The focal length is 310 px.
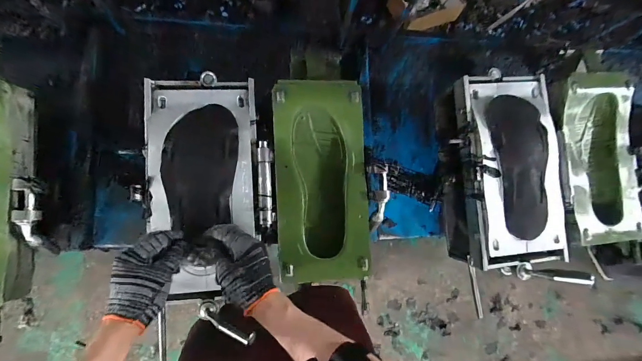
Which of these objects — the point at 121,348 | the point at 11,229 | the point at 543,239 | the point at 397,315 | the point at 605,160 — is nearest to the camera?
the point at 121,348

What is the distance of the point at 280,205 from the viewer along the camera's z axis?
55.7 cm

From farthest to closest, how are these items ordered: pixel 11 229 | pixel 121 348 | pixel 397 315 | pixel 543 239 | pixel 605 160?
pixel 397 315
pixel 605 160
pixel 543 239
pixel 11 229
pixel 121 348

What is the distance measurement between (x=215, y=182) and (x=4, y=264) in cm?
36.6

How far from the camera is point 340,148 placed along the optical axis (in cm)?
59.5

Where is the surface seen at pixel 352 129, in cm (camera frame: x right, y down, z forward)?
(6.0, -9.6, 58.3)

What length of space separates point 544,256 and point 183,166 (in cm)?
76.0

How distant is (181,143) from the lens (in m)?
0.532

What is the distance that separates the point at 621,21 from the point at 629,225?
0.462 m

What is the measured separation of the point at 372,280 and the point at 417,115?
3.363ft

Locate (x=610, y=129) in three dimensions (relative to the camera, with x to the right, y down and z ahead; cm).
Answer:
(68.7, -12.1, 73.0)

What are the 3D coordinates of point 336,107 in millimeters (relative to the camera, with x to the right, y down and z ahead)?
(30, -138, 578)

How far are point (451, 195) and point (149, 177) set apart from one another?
666mm

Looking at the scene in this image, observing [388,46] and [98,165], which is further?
[388,46]

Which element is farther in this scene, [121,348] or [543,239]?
[543,239]

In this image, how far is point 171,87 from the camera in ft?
1.851

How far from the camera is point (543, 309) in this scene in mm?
1621

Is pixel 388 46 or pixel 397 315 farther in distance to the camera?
pixel 397 315

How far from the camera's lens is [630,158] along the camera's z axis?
720 mm

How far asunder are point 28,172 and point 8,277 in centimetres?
17.3

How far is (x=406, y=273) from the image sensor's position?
153.0cm

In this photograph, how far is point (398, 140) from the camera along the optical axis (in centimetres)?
80.0

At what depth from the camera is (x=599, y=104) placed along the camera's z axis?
70.8cm
